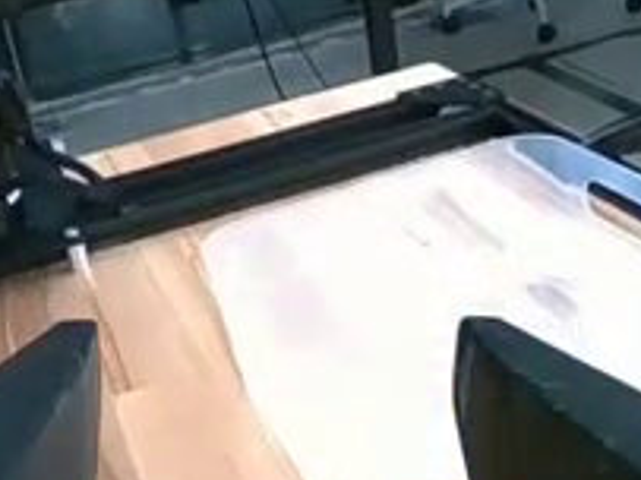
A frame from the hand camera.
1. I need to know: is the spot at (636,437) nearer the camera than the spot at (118,52) is? Return a boolean.
True
2. How far away from the viewer does the spot at (162,330) sit?
22.1 in or so.
3. Is it the spot at (342,124) or the spot at (607,418) that's closer to the camera?
The spot at (607,418).
4. How far does the spot at (427,156) lie from the point of view of this shot?
The camera is 28.5 in from the spot at (427,156).
